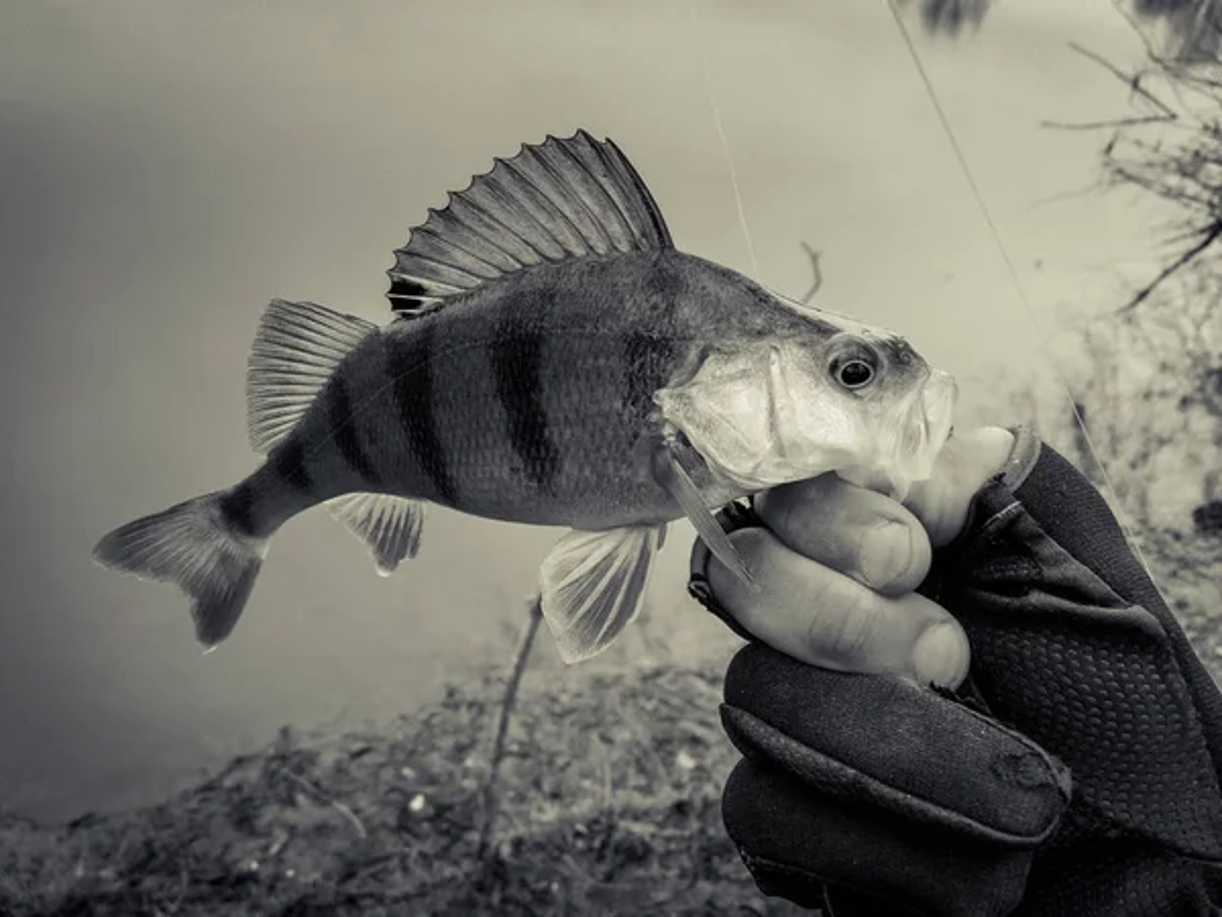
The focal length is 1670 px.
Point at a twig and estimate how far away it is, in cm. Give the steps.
Position in the image: (502, 734)
Endpoints: (485, 879), (536, 596)
Span in the image = sqrt((536 - 485)**2 + (879 - 596)**2) = 288 px
True span ~ 15.0 cm
Distance from the camera = focal length * true span / span in the image = 1670 * 15.0 / 288 = 87.0 cm
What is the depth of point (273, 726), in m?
0.851
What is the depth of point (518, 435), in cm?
41.1
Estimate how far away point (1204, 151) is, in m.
1.060
